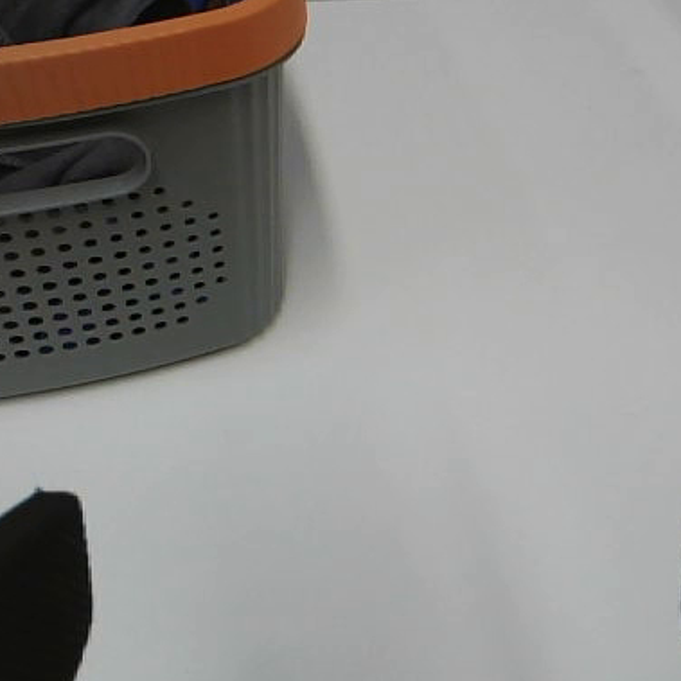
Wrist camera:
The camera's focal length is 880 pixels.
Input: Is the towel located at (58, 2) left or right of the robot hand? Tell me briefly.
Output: Left, no doubt.
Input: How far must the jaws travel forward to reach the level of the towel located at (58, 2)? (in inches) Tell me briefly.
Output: 15.3 in forward.
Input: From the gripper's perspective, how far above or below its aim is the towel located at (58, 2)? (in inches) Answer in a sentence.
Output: Move 2.4 in up.
